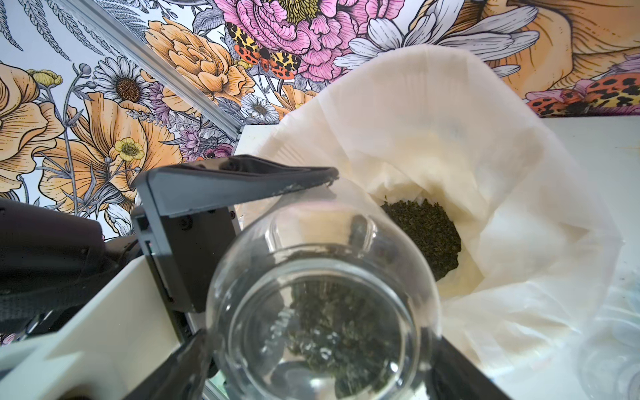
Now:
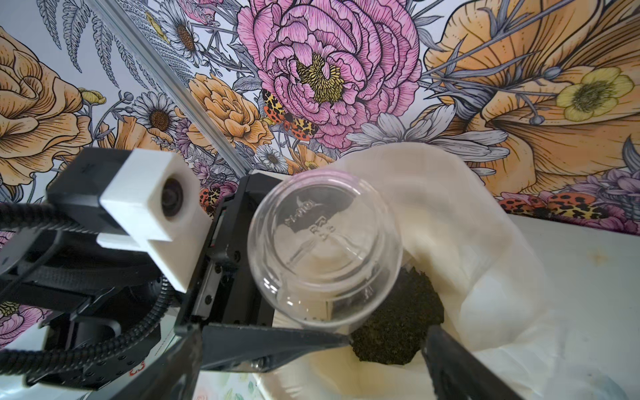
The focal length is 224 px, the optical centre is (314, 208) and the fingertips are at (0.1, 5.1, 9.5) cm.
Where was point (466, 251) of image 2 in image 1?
[484, 173]
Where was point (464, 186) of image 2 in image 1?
[480, 90]
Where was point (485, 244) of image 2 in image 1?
[509, 160]
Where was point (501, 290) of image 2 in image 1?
[528, 211]
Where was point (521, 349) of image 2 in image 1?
[556, 282]
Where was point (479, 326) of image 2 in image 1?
[501, 254]
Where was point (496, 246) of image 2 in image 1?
[523, 160]
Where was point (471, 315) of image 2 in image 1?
[492, 242]
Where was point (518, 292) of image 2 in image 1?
[550, 210]
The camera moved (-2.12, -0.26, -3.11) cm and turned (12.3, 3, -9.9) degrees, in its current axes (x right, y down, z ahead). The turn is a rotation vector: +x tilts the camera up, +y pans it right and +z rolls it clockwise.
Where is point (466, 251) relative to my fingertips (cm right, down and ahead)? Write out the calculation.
Same point in image 1: (484, 173)
Lens distortion: small
With the camera's turn undone = (484, 173) rotated by (-12.3, -3, 9.9) degrees = (466, 249)
Disparity in y = 249 − 251 = -2 px, too small to triangulate
Depth by eye ≈ 25.1 cm
Right of the camera ≈ 17.1 cm
Down from the camera ≈ 4.4 cm
Offset = (right, down, depth) − fingertips = (17.1, 4.4, 25.1) − (0.1, 5.1, 9.5) = (17.0, -0.7, 15.6) cm
Between the fingers? no
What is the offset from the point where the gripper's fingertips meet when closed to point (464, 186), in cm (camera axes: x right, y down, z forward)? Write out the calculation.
Same point in image 1: (480, 90)
Lens distortion: small, but non-square pixels can throw off triangulation
Depth by eye ≈ 22.6 cm
Right of the camera = (x − centre x) × depth / focal length = (464 − 314) × 22.6 / 224 = 15.1 cm
Down from the camera = (y − centre y) × depth / focal length = (186 − 208) × 22.6 / 224 = -2.2 cm
Offset = (right, down, depth) − fingertips = (15.1, -2.2, 22.6) − (0.1, 5.1, 9.5) = (15.0, -7.3, 13.1) cm
Between the fingers? no
